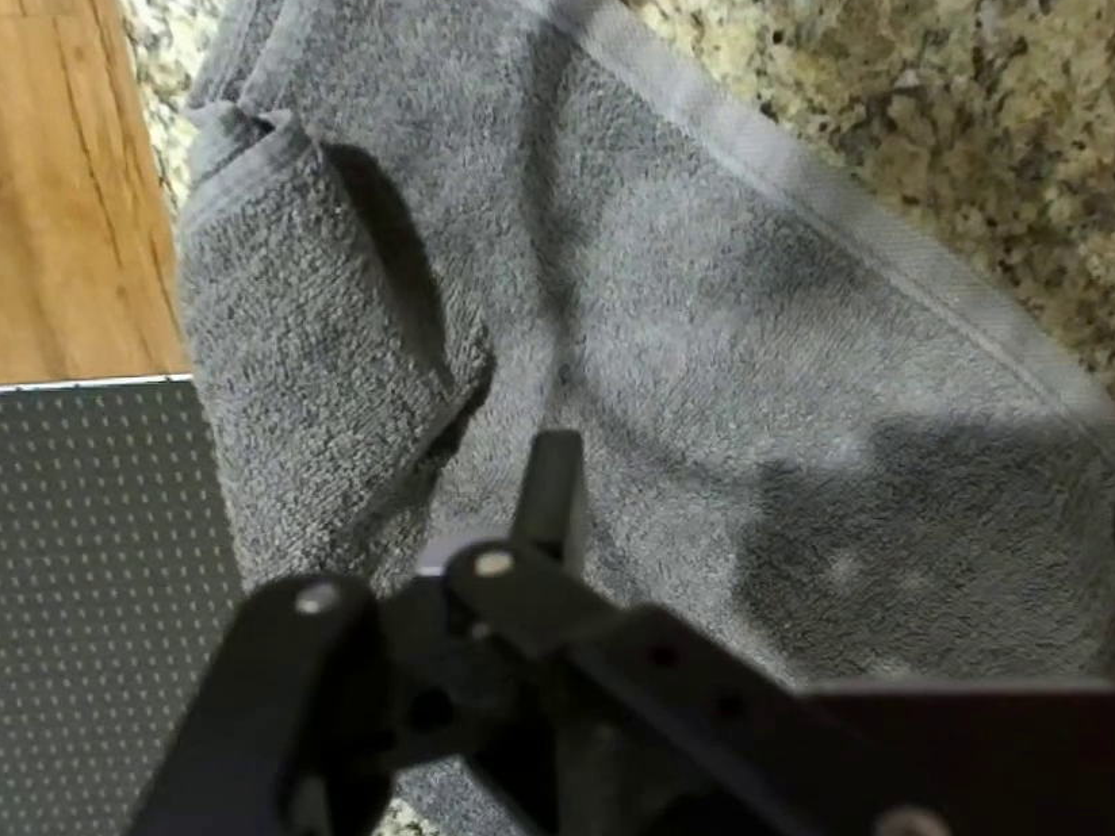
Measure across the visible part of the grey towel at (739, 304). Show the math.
Physical size ~ 27.2 cm
Edges: (182, 206), (1077, 364)
Apparent size = sqrt((1077 - 182)**2 + (364 - 206)**2) = 909 px
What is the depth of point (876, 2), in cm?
31.5
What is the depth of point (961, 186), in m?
0.334
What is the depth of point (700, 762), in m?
0.079
